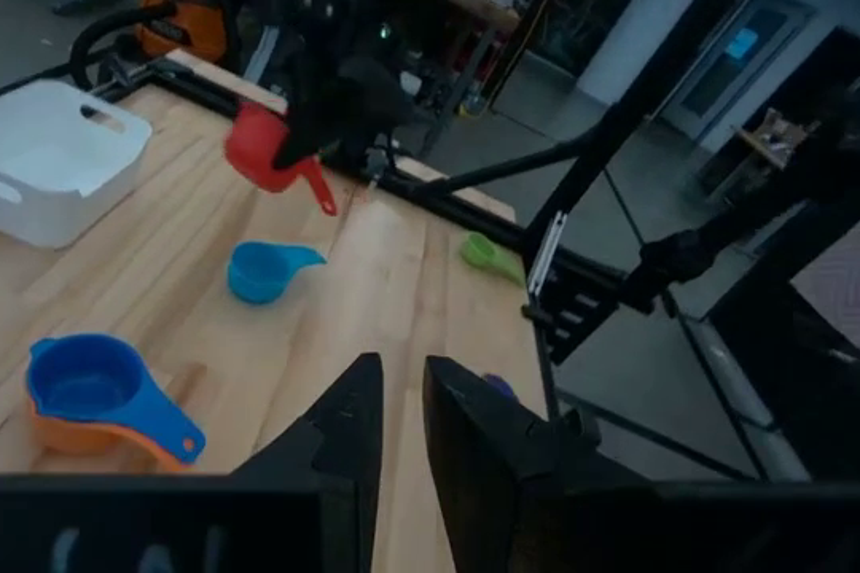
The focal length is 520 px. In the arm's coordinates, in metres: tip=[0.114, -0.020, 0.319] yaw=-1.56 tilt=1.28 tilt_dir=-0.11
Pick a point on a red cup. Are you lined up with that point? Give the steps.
Red cup: at (258, 132)
Spot straight below the gripper: below the picture
Offset right in the picture ≈ -0.060 m
Offset up in the picture ≈ 0.336 m
Picture right, in the arm's axes = (cos(yaw), sin(yaw)) = (cos(-1.56), sin(-1.56)) = (0.011, -1.000)
Picture up, in the arm's axes = (-sin(yaw), cos(yaw)) = (1.000, 0.011)
Move = offset right × picture right + offset up × picture up = -0.060 × (0.011, -1.000) + 0.336 × (1.000, 0.011) = (0.335, 0.064) m
Goal = tip + move = (0.114, -0.020) + (0.335, 0.064) = (0.449, 0.044) m
Length of the move = √(0.335² + 0.064²) = 0.341 m
Lined up (within 0.02 m)? 0.341 ≥ 0.02, so no
